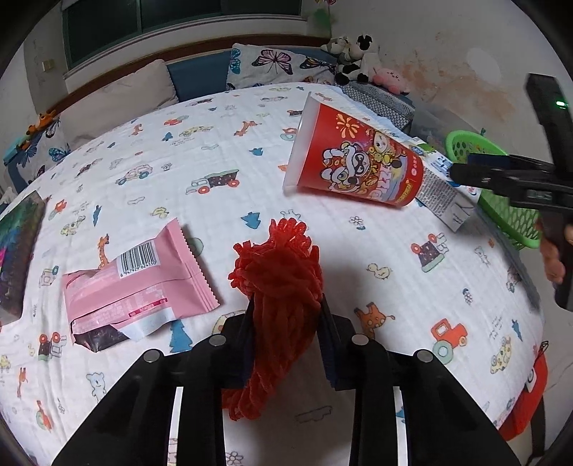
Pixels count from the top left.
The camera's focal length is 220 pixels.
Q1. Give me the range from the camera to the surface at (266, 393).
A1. 3.5 inches

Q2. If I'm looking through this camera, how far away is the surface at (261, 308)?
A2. 3.8 inches

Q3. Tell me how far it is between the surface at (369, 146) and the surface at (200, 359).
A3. 6.6 inches

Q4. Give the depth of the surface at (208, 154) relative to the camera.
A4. 9.3 inches

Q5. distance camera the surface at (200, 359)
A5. 2.5 inches

